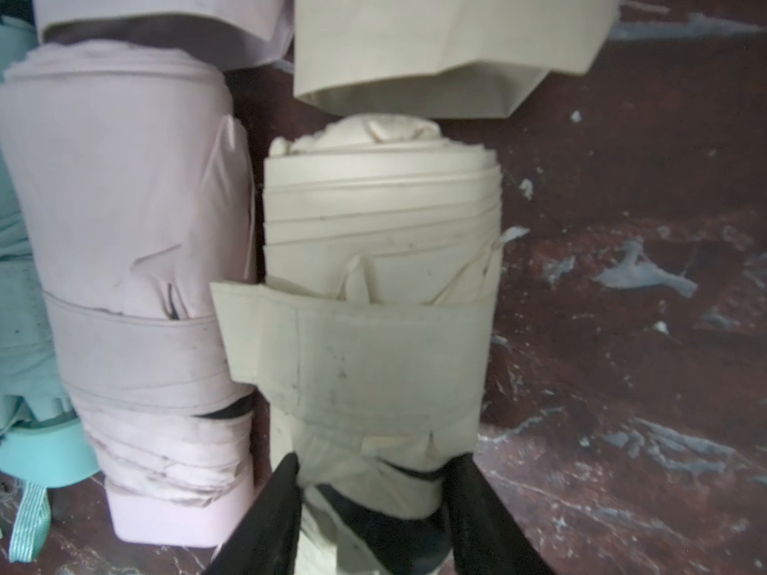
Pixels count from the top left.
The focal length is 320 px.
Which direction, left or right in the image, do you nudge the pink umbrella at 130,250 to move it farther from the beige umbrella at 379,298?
left

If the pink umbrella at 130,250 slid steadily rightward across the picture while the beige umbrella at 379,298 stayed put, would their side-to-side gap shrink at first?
yes

